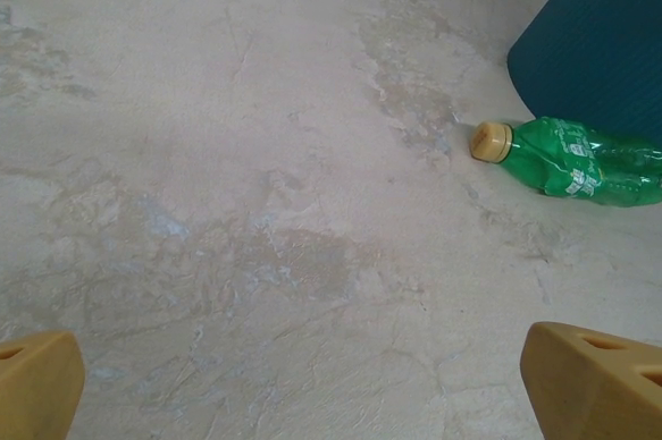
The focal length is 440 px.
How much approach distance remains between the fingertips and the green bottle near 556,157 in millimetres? 246
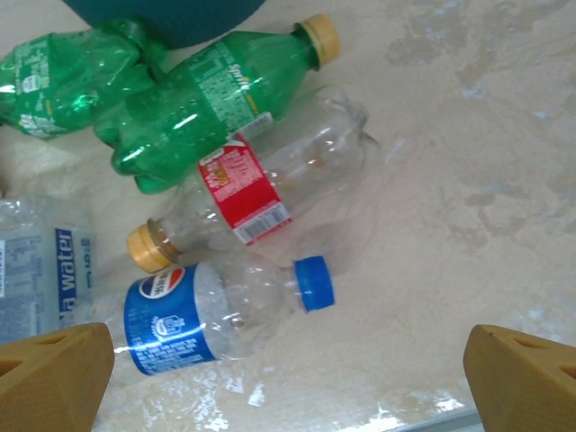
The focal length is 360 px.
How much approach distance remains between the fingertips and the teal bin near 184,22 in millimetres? 213
